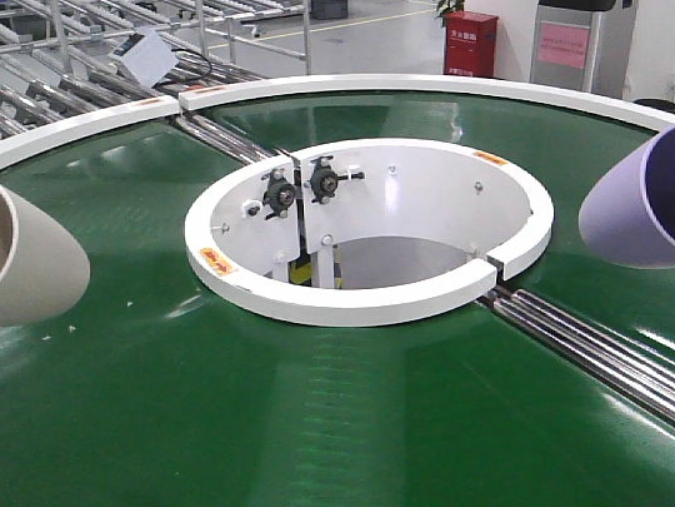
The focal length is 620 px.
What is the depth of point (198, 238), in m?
0.969
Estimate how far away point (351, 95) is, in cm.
180.7
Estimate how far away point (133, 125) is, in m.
1.558
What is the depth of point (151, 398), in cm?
72.1
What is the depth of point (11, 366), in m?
0.767
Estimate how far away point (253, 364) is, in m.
0.769
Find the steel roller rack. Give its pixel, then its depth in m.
(136, 23), 2.380 m
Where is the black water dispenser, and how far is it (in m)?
(585, 34), 3.314 m
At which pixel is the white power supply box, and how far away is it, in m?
(145, 54), 1.992 m
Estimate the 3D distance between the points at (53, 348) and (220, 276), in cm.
22.9
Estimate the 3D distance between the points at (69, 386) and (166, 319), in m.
0.152
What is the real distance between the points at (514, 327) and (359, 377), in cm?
23.1
